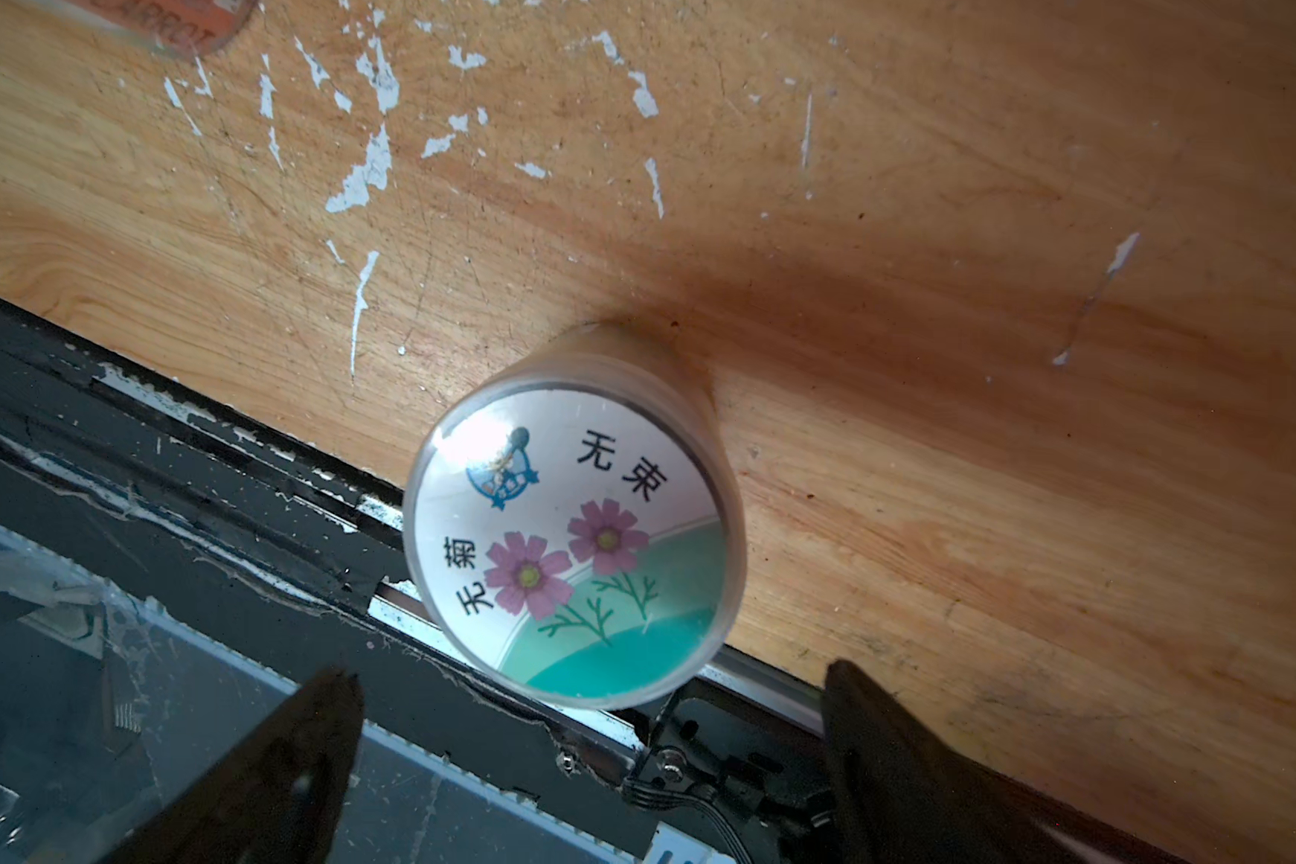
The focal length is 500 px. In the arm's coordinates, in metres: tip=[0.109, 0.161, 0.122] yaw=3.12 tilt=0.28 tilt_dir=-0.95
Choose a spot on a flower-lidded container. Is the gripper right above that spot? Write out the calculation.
Flower-lidded container: pixel (574, 542)
Where the gripper would land: (607, 605)
Offset right in the image ≈ -0.008 m
Offset up in the image ≈ 0.016 m
Image right, in the arm's axes = (cos(yaw), sin(yaw)) = (cos(3.12), sin(3.12)) = (-1.000, 0.022)
Image up, in the arm's axes = (-sin(yaw), cos(yaw)) = (-0.022, -1.000)
Move = offset right × image right + offset up × image up = -0.008 × (-1.000, 0.022) + 0.016 × (-0.022, -1.000) = (0.008, -0.016) m
Goal = tip + move = (0.109, 0.161) + (0.008, -0.016) = (0.117, 0.145) m
Length of the move = √(0.008² + (-0.016)²) = 0.018 m
Lined up (within 0.02 m)? 0.018 < 0.02, so yes
